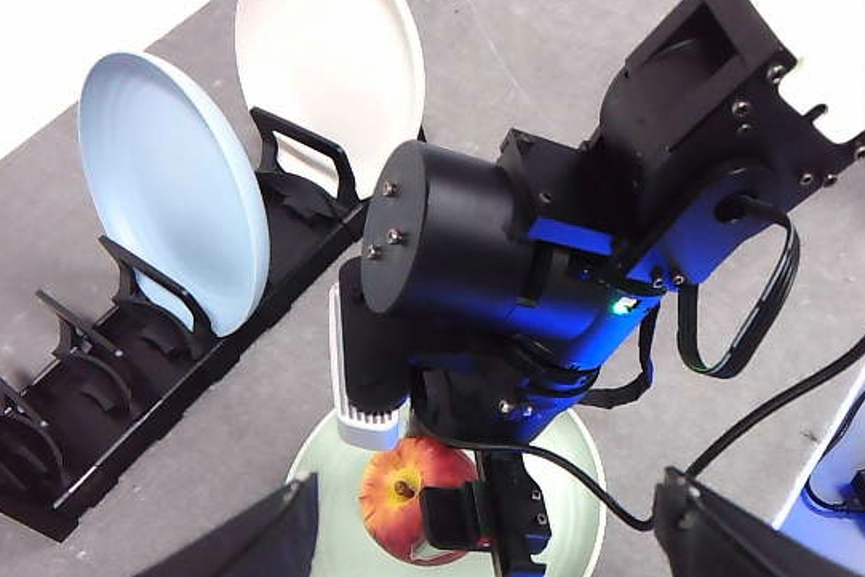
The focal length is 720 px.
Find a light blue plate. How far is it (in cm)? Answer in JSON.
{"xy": [176, 189], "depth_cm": 52.8}
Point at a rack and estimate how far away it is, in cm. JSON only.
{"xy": [61, 427], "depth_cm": 52.4}
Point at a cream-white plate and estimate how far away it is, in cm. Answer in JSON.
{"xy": [330, 61], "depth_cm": 58.6}
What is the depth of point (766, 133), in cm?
20.7
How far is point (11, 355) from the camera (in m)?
0.589
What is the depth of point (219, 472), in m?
0.499
